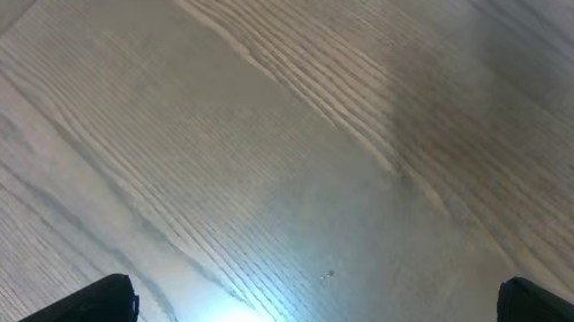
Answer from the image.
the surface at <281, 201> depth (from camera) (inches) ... 14
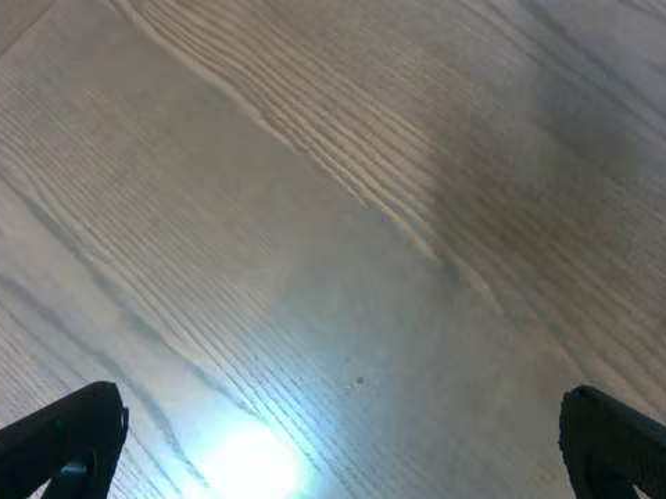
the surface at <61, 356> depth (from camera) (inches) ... 15
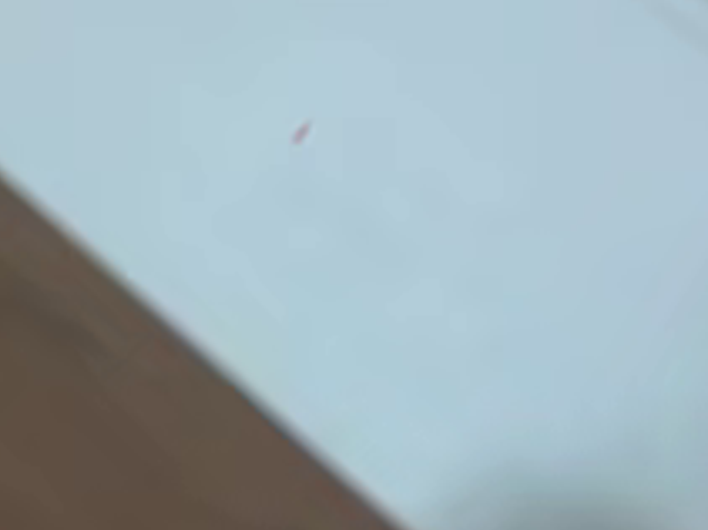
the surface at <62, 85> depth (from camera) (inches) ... 30
